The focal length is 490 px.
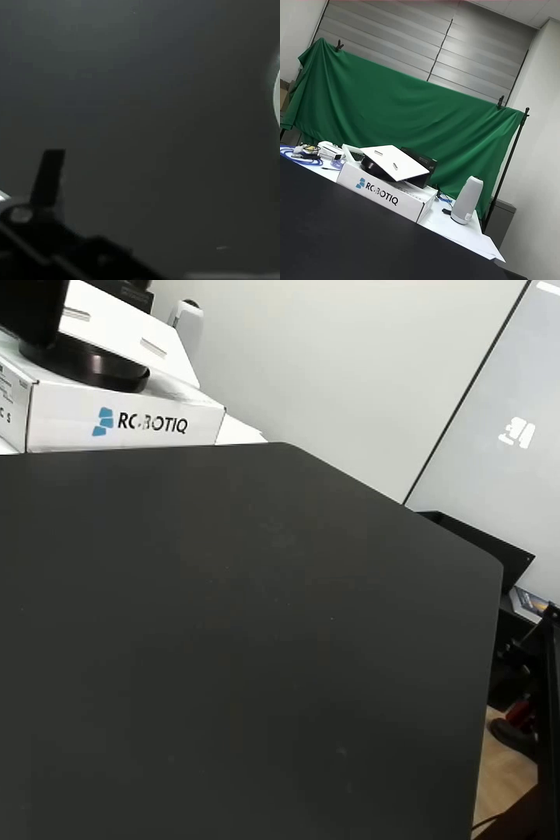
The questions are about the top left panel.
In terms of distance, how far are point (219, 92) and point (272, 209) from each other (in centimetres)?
14.2

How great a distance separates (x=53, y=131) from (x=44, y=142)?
0.85 inches

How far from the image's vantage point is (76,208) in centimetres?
56.7

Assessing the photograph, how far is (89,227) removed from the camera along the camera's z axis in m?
0.581

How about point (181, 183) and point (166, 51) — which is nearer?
point (166, 51)

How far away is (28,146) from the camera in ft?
1.729

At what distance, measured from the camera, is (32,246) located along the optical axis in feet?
0.339

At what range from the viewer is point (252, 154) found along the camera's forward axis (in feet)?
1.534

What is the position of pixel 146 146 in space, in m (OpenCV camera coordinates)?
(0.006, 0.006, 0.490)

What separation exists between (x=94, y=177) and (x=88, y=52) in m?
0.150

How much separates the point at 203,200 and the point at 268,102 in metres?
0.135

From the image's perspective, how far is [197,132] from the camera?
466 millimetres

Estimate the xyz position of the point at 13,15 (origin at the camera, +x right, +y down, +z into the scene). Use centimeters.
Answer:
(-11.5, -11.3, 43.6)

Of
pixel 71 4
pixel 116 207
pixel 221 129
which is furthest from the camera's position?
pixel 116 207

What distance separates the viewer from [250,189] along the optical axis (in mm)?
493

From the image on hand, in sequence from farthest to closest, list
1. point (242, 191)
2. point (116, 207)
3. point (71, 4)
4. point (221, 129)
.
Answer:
point (116, 207)
point (242, 191)
point (221, 129)
point (71, 4)

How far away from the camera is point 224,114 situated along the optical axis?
17.64 inches

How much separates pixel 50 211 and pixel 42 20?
341 mm

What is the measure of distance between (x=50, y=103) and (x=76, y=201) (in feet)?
0.431

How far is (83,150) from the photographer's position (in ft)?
1.681

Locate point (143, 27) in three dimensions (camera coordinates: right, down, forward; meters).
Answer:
(0.003, -0.096, 0.415)

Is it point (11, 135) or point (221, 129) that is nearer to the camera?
point (221, 129)

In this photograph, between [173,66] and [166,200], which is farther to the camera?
[166,200]
